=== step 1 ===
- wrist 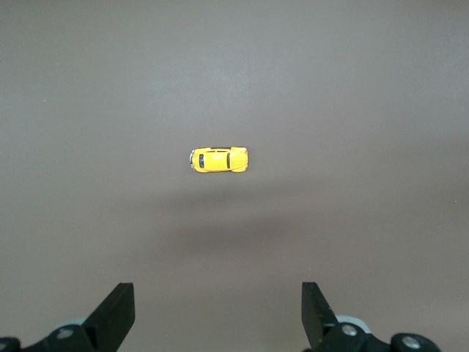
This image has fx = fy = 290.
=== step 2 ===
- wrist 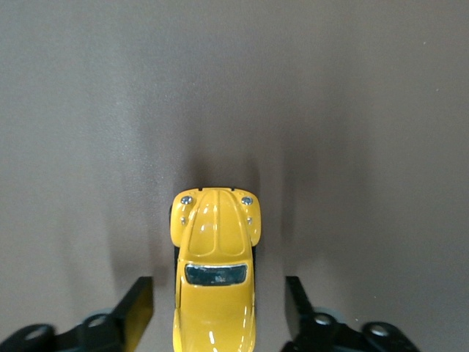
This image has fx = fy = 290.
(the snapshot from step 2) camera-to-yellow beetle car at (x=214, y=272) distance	130 mm
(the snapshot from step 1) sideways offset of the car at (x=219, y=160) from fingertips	left: 23 mm
